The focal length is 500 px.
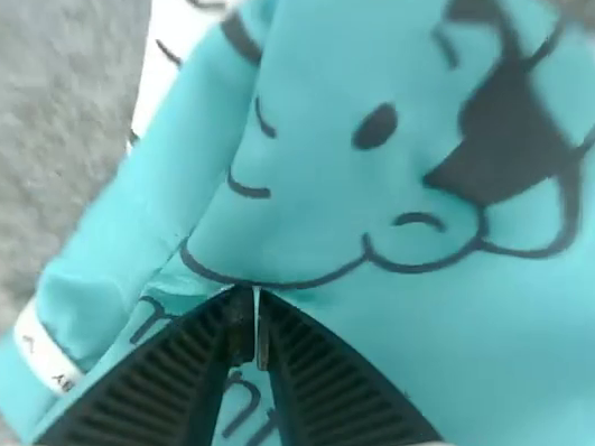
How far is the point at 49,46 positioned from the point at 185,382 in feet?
0.32

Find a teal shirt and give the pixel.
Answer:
(402,275)

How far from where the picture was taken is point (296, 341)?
11.1cm

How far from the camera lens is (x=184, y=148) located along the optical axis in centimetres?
12.4

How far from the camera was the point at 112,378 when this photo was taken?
0.310 ft

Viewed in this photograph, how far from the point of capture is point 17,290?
159mm

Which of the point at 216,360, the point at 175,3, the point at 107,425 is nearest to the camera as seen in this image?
the point at 107,425

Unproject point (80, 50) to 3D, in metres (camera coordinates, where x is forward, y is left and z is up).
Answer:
(0.137, 0.059, 0.047)

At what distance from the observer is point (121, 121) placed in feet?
0.47

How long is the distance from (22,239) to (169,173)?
0.06 metres

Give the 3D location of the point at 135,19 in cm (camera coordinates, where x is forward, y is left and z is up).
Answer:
(13.4, 4.3, 5.4)

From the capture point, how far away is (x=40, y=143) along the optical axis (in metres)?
0.14

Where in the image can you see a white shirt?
[184,50]

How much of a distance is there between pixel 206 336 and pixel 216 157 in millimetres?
43

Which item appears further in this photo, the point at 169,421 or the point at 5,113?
the point at 5,113

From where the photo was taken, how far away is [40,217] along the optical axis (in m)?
0.15

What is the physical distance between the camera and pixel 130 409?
0.288ft

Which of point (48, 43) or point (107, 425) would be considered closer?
point (107, 425)

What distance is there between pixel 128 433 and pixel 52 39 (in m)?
0.11
